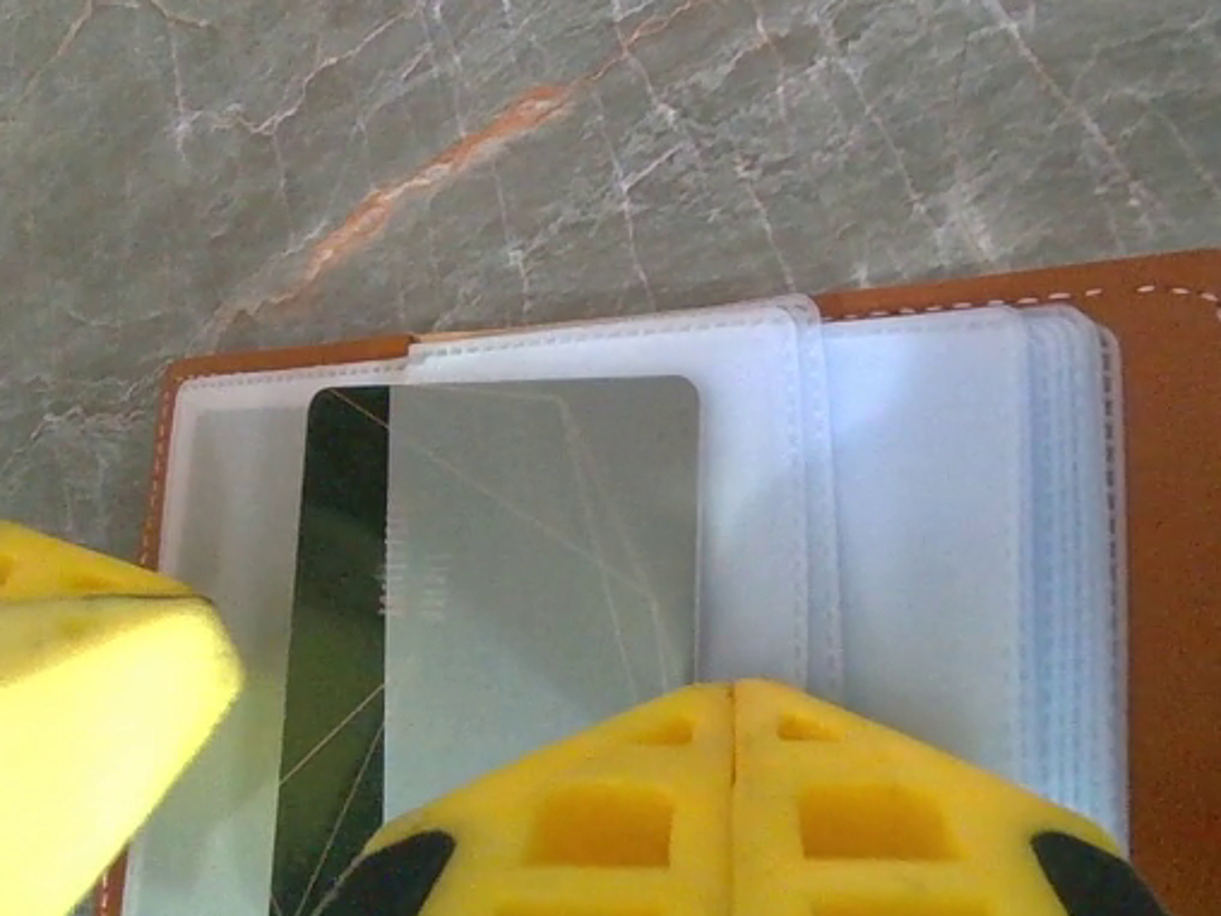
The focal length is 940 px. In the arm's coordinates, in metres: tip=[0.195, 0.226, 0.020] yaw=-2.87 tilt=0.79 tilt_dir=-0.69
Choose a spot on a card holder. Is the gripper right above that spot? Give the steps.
Card holder: at (1193, 527)
Going straight down, the gripper lands at: (783, 716)
Error right in the image ≈ 0.042 m
Error up in the image ≈ 0.020 m
Image right, in the arm's axes = (cos(yaw), sin(yaw)) = (cos(-2.87), sin(-2.87)) = (-0.963, -0.268)
Image up, in the arm's axes = (-sin(yaw), cos(yaw)) = (0.268, -0.963)
Move = error right * image right + error up * image up = 0.042 * (-0.963, -0.268) + 0.020 * (0.268, -0.963) = (-0.035, -0.031) m
New position = tip + move = (0.195, 0.226) + (-0.035, -0.031) = (0.160, 0.195) m
Distance to move = sqrt((-0.035)^2 + (-0.031)^2) = 0.047 m
Lined up (within 0.02 m)? 0.047 >= 0.02, so no
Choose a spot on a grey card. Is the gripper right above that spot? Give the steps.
Grey card: at (537, 578)
Going straight down, the gripper lands at: (783, 716)
Error right in the image ≈ -0.024 m
Error up in the image ≈ 0.015 m
Image right, in the arm's axes = (cos(yaw), sin(yaw)) = (cos(-2.87), sin(-2.87)) = (-0.963, -0.268)
Image up, in the arm's axes = (-sin(yaw), cos(yaw)) = (0.268, -0.963)
Move = error right * image right + error up * image up = -0.024 * (-0.963, -0.268) + 0.015 * (0.268, -0.963) = (0.027, -0.008) m
New position = tip + move = (0.195, 0.226) + (0.027, -0.008) = (0.222, 0.218) m
Distance to move = sqrt(0.027^2 + (-0.008)^2) = 0.028 m
Lined up (within 0.02 m)? 0.028 >= 0.02, so no
